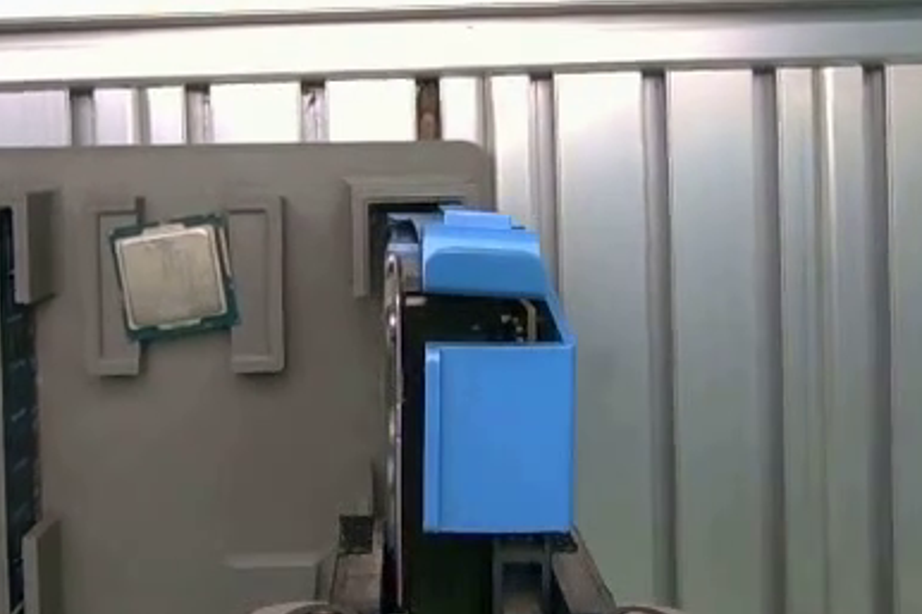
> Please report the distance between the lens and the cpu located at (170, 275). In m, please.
It's about 0.31 m away.
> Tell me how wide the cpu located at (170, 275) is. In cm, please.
Probably around 4 cm.
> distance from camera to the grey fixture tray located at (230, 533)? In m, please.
Its depth is about 0.32 m.
